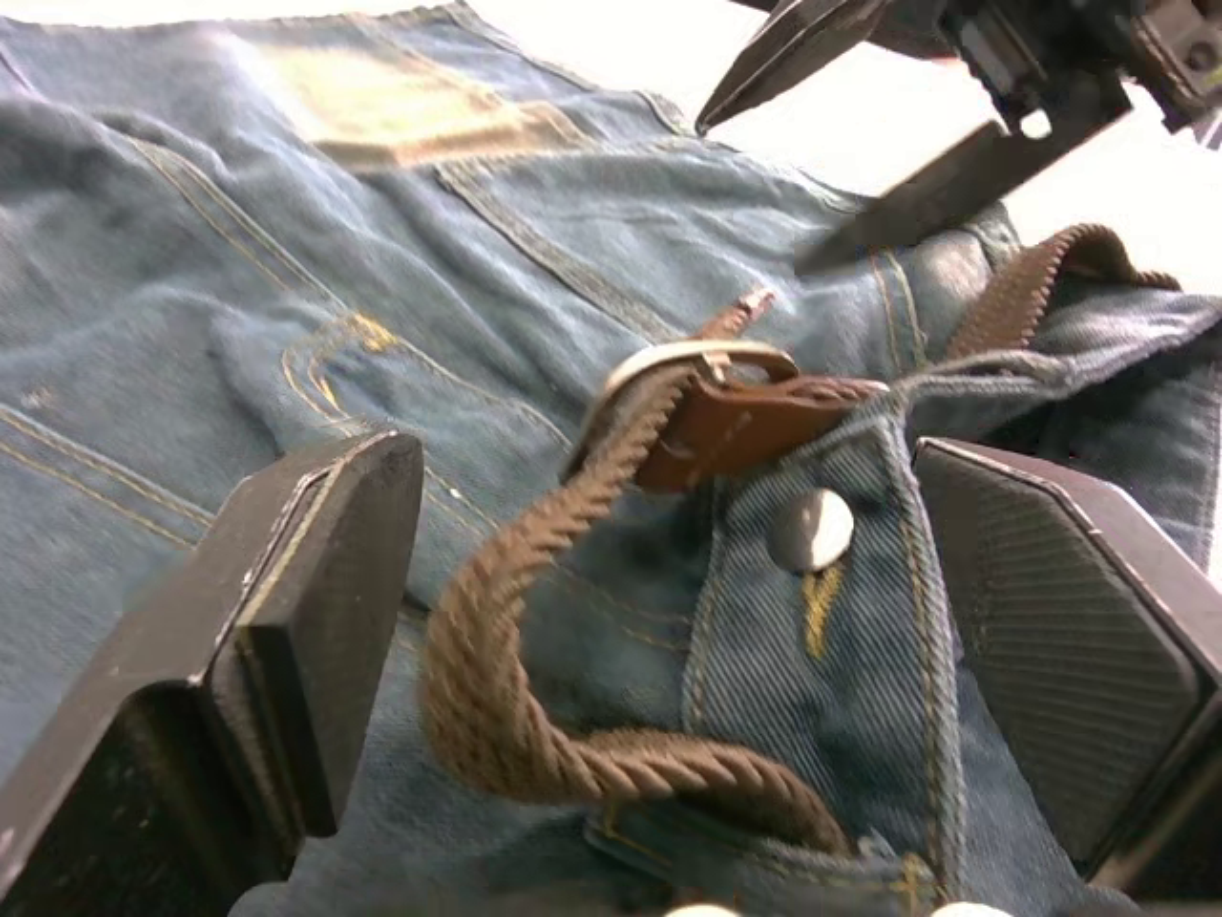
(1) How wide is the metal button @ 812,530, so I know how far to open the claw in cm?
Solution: Approx. 1.8 cm.
